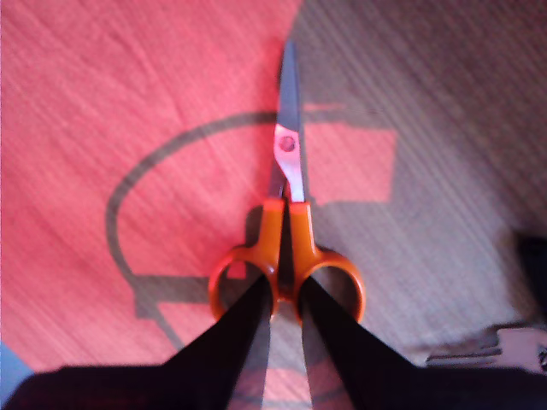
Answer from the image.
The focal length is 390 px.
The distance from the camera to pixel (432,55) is 0.111 m.
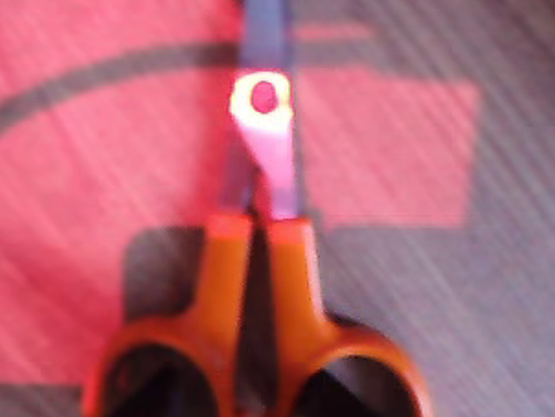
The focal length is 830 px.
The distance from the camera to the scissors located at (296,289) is 0.125 m.
